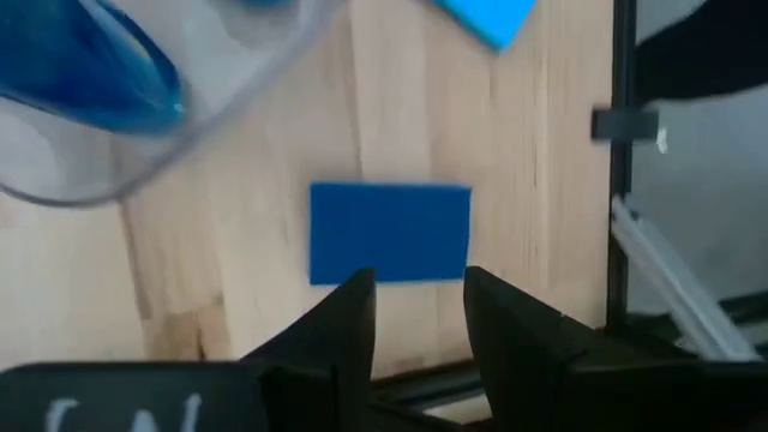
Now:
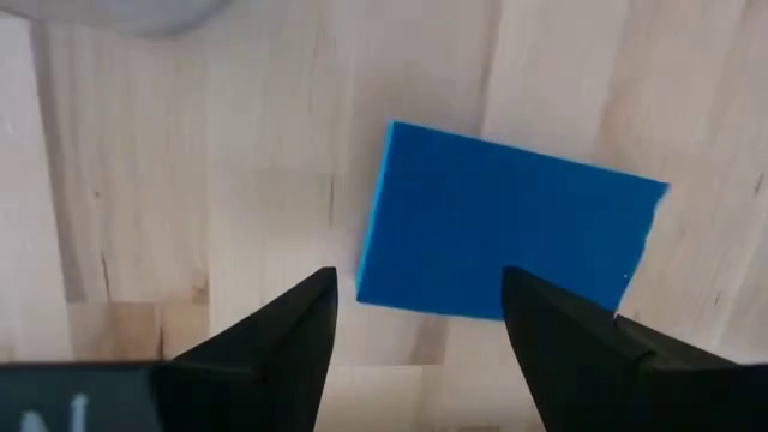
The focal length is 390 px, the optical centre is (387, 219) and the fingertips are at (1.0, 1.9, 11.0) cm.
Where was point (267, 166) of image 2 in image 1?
[246, 217]
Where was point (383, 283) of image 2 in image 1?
[327, 272]
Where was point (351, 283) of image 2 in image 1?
[305, 276]
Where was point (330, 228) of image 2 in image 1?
[287, 247]
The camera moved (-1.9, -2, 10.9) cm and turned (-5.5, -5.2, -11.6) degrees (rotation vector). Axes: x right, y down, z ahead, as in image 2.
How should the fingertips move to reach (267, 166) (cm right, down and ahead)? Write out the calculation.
Match in image 1: (246, 217)
Lens distortion: small, but there's too little parallax to triangulate reliably
Estimated depth ≈ 13.2 cm
Right of the camera = (x - centre x) × depth / focal length = (267 - 387) × 13.2 / 390 = -4.1 cm
Down from the camera = (y - centre y) × depth / focal length = (166 - 219) × 13.2 / 390 = -1.8 cm
Offset = (right, down, depth) - fingertips = (-4.1, -1.8, 13.2) - (1.0, 1.9, 11.0) = (-5.1, -3.7, 2.2) cm
Between the fingers? no
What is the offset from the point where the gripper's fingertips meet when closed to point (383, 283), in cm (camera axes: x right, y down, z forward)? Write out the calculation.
Match in image 1: (327, 272)
Lens distortion: small
With the camera's turn undone = (327, 272) rotated by (5.5, 5.2, 11.6) degrees = (357, 225)
Shift in y = 225 - 283 = -58 px
Pixels from centre = 225 - 219 = 6 px
Depth = (focal length × move down - pixels from centre × move ahead) / shift = (390 × (-2) - 6 × 10.9) / (-58) = (-780 - 65.4) / (-58) = -845.4 / (-58) = 14.6 cm
Right of the camera = (x - centre x) × depth / focal length = (383 - 387) × 14.6 / 390 = -0.1 cm
Down from the camera = (y - centre y) × depth / focal length = (283 - 219) × 14.6 / 390 = 2.4 cm
Offset = (right, down, depth) - fingertips = (-0.1, 2.4, 14.6) - (1.0, 1.9, 11.0) = (-1.1, 0.5, 3.6) cm
Between the fingers? no
